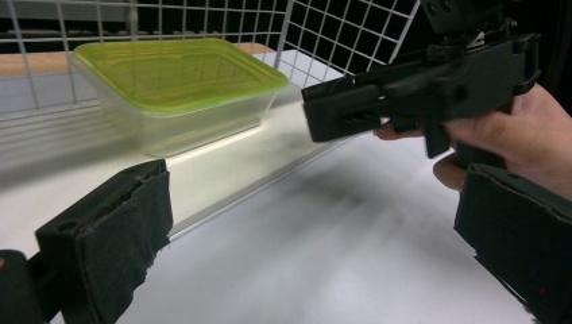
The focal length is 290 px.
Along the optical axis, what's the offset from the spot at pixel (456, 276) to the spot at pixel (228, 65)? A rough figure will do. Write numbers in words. seven centimetres
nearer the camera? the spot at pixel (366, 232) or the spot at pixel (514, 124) the spot at pixel (514, 124)
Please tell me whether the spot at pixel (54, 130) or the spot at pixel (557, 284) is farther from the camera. the spot at pixel (54, 130)
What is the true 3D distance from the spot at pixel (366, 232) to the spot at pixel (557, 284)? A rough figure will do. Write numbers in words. eighteen centimetres
